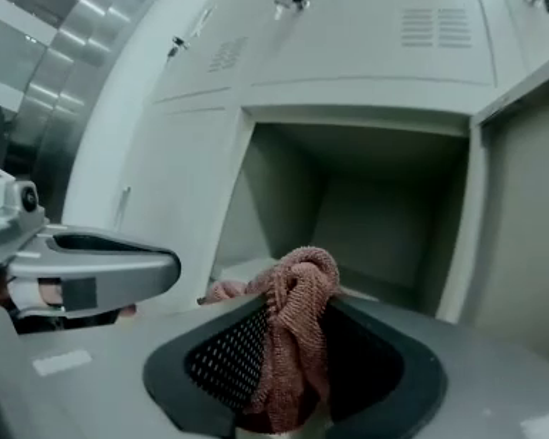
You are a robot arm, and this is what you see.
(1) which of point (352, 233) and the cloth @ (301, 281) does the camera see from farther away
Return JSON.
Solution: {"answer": "point (352, 233)"}
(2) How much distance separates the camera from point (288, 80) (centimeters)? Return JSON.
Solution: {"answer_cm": 21.0}
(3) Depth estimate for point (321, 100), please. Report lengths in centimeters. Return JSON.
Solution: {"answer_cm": 18.6}
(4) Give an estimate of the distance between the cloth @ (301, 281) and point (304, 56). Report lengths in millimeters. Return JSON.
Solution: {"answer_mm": 237}
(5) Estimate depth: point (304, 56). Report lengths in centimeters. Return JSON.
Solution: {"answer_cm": 20.1}
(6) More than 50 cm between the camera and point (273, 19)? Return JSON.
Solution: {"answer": false}
